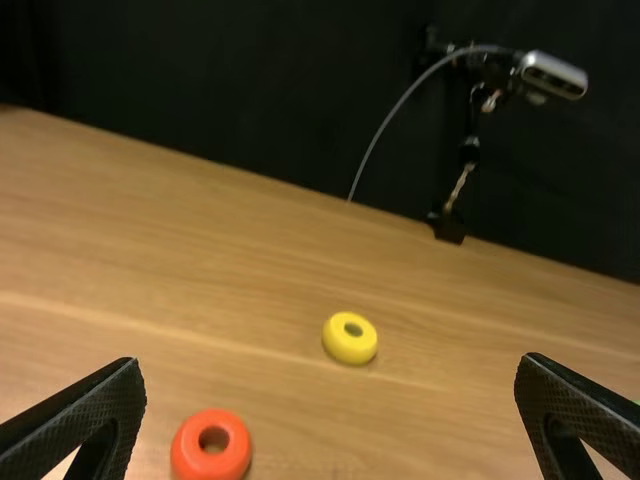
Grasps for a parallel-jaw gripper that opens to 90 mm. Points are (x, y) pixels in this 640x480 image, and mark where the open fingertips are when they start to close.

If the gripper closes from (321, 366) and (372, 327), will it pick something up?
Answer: Yes

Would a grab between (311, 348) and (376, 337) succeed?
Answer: Yes

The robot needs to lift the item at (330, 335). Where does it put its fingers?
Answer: [[311, 326], [384, 364]]

